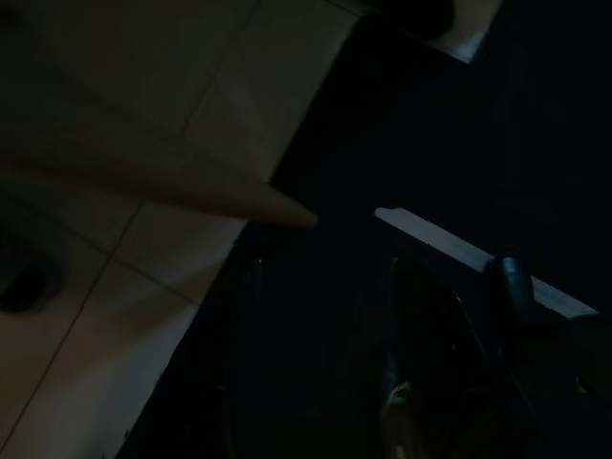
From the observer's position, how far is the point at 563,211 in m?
0.648

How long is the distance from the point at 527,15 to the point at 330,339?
0.652m

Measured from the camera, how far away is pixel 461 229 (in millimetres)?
650

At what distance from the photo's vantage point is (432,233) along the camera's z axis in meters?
0.652

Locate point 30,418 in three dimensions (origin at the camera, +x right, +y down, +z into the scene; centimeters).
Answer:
(-47.9, 32.4, 66.8)

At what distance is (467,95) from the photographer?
26.04 inches

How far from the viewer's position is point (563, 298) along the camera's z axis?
0.641m

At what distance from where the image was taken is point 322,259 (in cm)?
65.8

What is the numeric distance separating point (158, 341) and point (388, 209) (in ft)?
1.489

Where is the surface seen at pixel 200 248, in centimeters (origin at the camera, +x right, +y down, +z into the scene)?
(-18.7, 3.1, 67.2)

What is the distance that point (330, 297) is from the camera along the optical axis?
65.6 centimetres

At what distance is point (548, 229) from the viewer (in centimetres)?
64.6

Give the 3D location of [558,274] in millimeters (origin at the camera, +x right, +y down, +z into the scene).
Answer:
(415, 75, 642)

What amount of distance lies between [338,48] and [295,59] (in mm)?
77

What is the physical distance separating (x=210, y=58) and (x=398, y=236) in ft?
1.487

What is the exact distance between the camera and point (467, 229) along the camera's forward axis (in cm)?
65.0

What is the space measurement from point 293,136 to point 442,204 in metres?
0.278

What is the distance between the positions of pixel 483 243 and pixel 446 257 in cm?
6.7
